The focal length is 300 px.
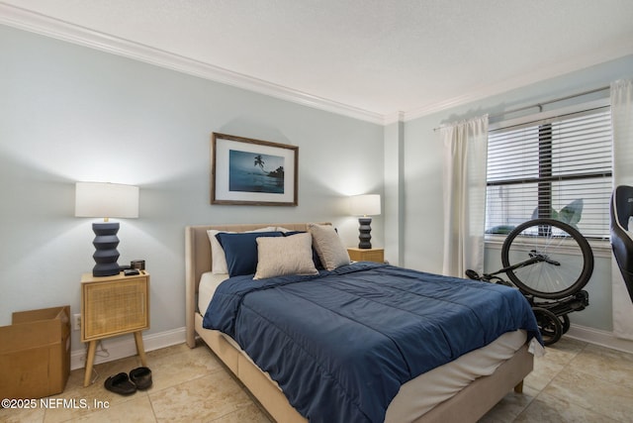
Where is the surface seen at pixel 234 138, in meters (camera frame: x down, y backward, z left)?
(-0.75, -3.11, 0.84)

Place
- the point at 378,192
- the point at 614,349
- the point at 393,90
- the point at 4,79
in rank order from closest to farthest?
the point at 4,79 → the point at 614,349 → the point at 393,90 → the point at 378,192

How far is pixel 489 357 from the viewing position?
166cm

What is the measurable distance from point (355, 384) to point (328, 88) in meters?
3.16

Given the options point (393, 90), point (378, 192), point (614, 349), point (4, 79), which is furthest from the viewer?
point (378, 192)

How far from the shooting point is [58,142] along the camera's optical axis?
2.31 m

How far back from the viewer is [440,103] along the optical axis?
3.93 metres

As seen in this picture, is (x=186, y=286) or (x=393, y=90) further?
(x=393, y=90)

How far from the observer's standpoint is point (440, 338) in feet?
4.57

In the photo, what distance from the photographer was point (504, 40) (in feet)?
8.27

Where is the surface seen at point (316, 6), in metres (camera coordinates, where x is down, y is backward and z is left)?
(-1.44, -2.13, 0.00)

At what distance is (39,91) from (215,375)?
2.48m

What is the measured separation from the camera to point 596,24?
2330 millimetres

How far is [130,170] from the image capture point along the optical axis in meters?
2.58

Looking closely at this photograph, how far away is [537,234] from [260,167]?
9.85 feet

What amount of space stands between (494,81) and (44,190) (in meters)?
4.32

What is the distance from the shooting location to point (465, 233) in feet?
11.6

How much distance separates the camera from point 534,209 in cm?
321

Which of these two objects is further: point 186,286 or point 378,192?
point 378,192

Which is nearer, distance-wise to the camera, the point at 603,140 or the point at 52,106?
the point at 52,106

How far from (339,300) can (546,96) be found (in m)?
3.05

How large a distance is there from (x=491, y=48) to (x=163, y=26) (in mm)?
2723

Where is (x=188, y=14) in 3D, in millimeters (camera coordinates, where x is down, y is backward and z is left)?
(-1436, -2207, 934)
